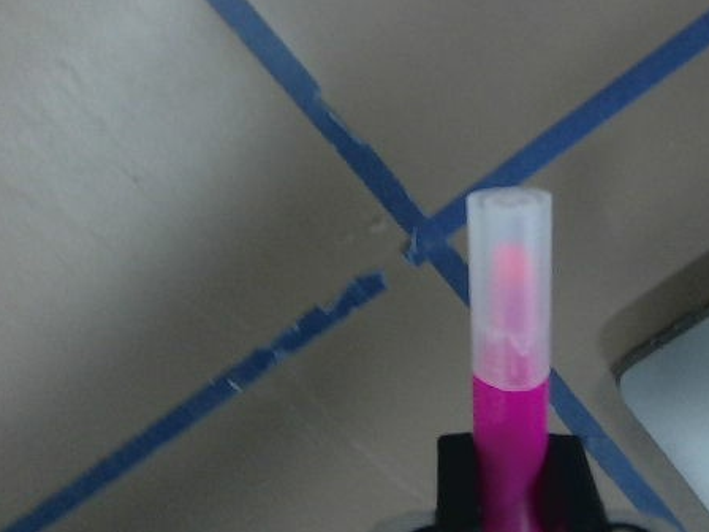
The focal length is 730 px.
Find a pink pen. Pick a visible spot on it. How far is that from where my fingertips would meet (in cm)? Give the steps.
Where the fingertips would meet: pixel (509, 480), depth ≈ 16.0 cm
Pink pen: pixel (508, 217), depth ≈ 13.8 cm
Ahead = object depth - fingertip depth = 13.8 - 16.0 = -2.2 cm
Right of the fingertips ≈ -0.2 cm
Down from the fingertips ≈ -5.7 cm
Straight-line distance = √(ahead² + right² + down²) = √((-2.2)² + (-0.2)² + (-5.7)²) = 6.1 cm
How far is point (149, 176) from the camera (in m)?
0.250
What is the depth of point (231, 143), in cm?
24.7
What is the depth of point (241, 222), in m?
0.255
